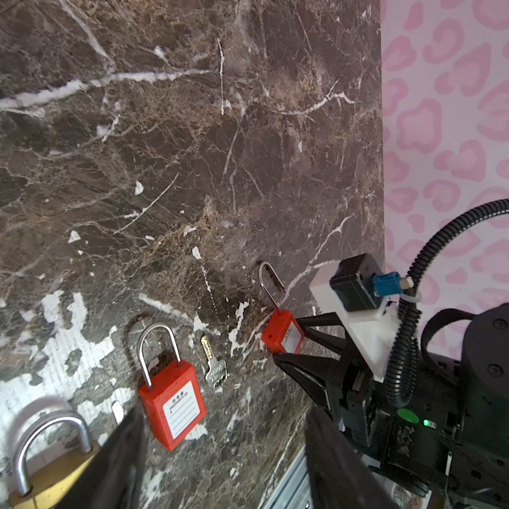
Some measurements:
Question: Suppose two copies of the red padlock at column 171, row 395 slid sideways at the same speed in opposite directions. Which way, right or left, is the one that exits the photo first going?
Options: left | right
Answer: left

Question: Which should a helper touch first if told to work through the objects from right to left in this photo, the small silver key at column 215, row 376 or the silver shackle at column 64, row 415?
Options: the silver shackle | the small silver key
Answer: the small silver key

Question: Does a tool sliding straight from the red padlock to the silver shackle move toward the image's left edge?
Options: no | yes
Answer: yes

